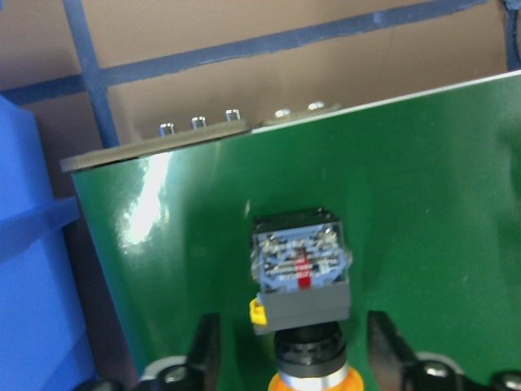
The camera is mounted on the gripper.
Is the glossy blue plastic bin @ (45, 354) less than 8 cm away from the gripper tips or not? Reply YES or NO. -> NO
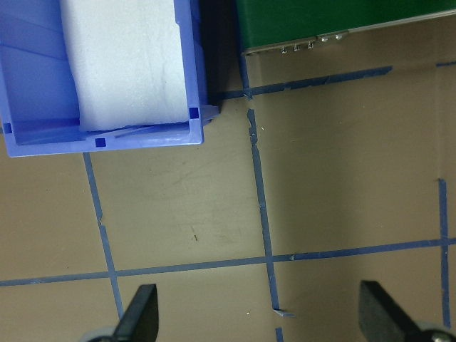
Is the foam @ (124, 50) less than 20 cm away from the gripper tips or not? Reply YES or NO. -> NO
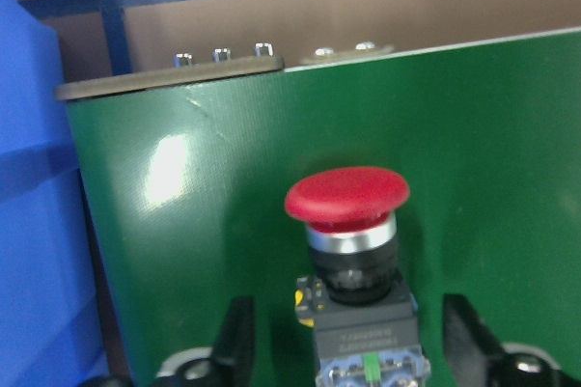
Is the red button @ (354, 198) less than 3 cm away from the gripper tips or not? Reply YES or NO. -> NO
